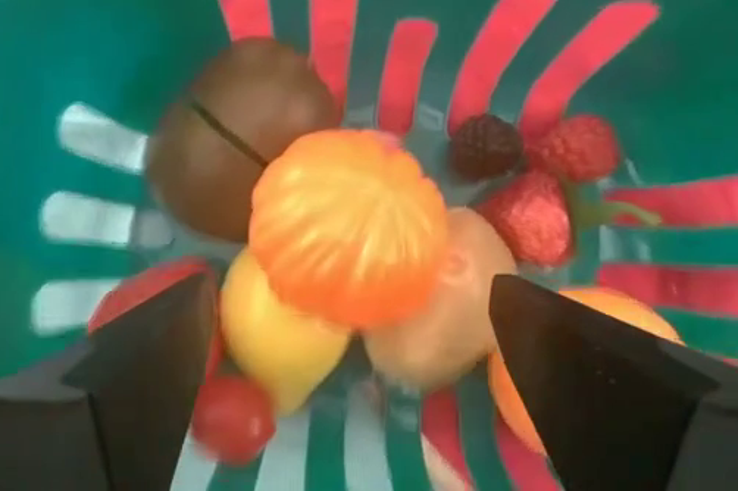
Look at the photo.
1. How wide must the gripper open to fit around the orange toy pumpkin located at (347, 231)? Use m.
0.048 meters
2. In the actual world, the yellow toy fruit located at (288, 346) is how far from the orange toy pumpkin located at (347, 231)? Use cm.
3.9 centimeters
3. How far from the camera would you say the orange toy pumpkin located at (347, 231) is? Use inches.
4.2 inches
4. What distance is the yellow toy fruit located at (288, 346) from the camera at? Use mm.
126 millimeters
